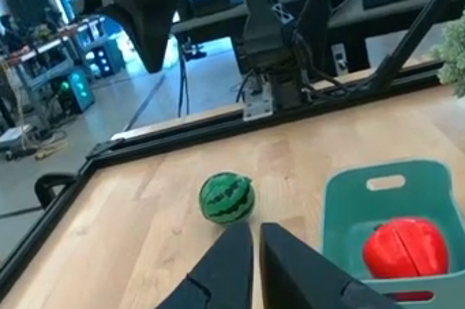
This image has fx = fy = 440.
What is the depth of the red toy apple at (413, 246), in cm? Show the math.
Actual size ~ 5.7 cm
Edges: (362, 250), (445, 245)
Apparent size = sqrt((445 - 362)**2 + (250 - 245)**2) = 83 px
Depth = focal length * actual size / apparent size = 440 * 5.7 / 83 = 30.2 cm
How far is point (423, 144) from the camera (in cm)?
53.1
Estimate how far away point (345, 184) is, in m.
0.419
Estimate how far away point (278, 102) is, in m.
0.743
